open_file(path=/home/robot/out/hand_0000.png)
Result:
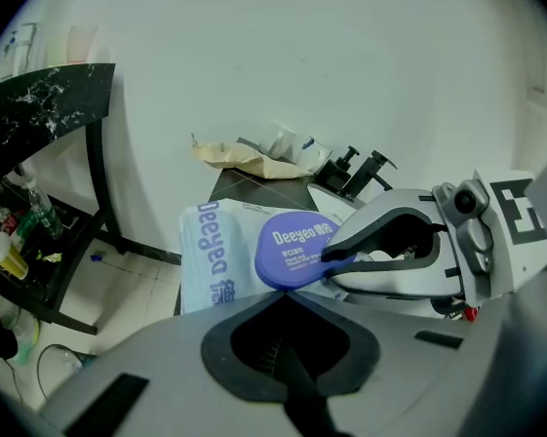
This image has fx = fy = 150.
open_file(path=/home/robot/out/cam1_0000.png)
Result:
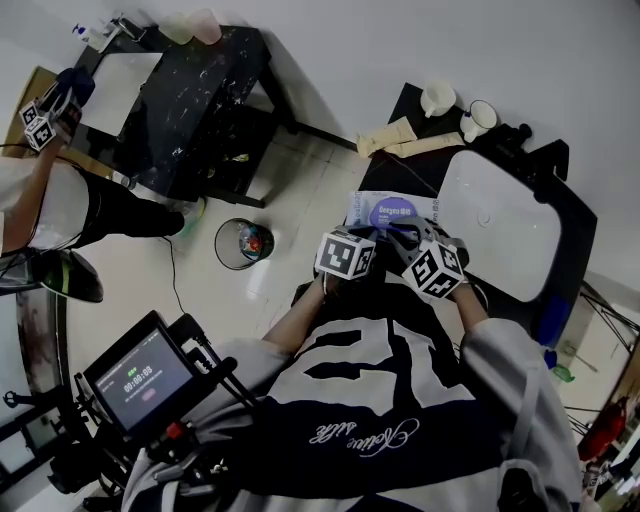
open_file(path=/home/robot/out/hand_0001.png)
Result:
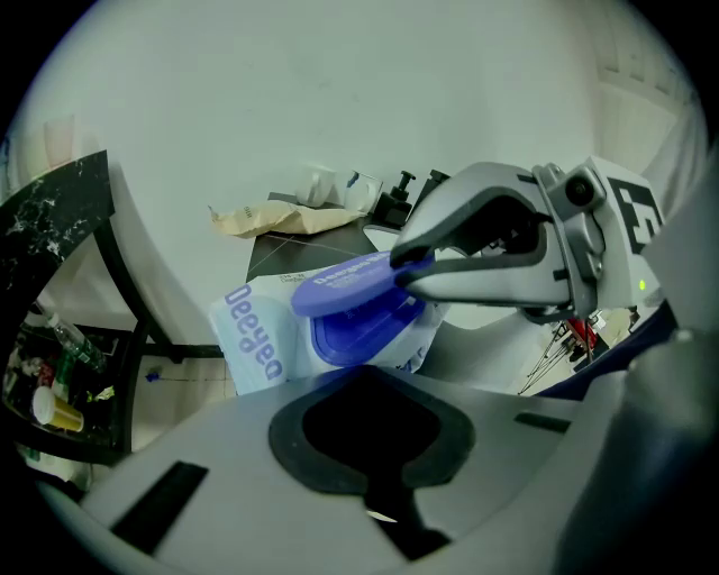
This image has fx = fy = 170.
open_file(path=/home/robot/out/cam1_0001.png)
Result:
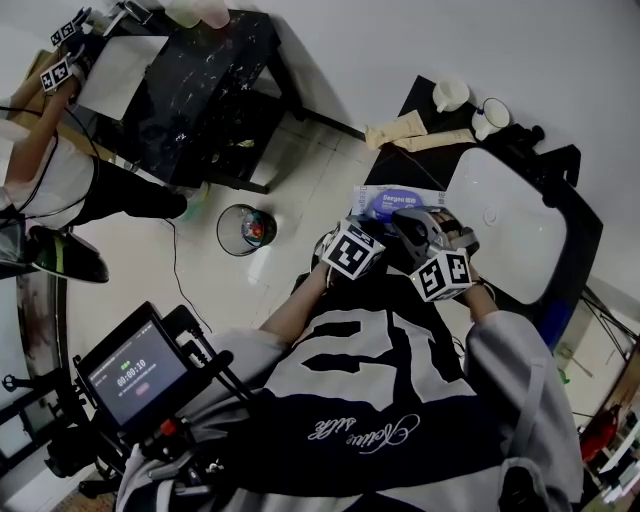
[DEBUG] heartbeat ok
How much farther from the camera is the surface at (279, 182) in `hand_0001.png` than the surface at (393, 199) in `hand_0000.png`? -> 8.5 inches
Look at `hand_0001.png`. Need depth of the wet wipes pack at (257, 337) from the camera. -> about 3.7 inches
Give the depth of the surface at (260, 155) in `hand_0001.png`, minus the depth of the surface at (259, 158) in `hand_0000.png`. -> 2.3 inches
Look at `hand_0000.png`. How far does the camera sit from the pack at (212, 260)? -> about 4.1 inches
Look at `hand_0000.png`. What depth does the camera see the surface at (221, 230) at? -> about 4.5 inches
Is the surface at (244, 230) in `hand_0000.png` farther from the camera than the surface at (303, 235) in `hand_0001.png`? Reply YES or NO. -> NO
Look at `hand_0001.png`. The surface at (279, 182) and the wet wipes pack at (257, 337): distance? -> about 14.2 inches
